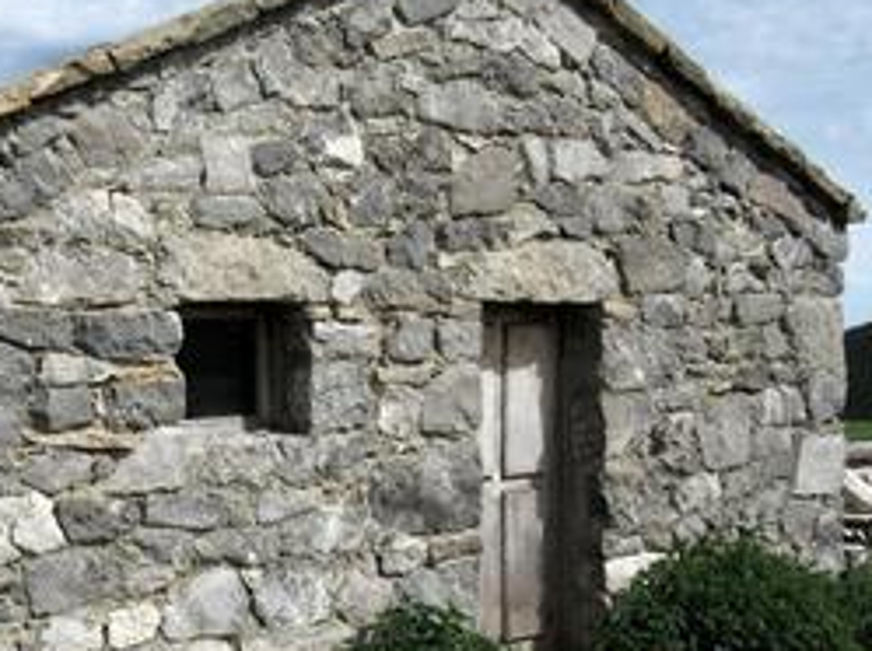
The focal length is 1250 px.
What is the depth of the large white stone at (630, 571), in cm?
726.8
